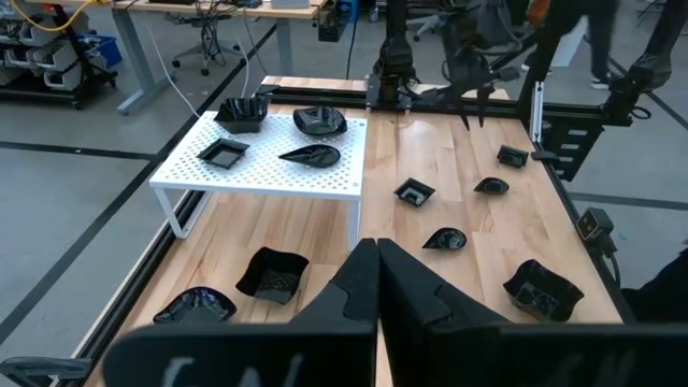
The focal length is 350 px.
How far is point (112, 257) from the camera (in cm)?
160.8
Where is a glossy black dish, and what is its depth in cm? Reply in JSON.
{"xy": [271, 280], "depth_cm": 53.0}
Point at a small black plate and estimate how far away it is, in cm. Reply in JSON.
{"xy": [226, 151], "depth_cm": 55.5}
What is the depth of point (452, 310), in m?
0.063
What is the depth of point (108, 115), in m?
2.580
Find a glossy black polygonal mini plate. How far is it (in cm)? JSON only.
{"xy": [543, 294], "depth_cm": 50.7}
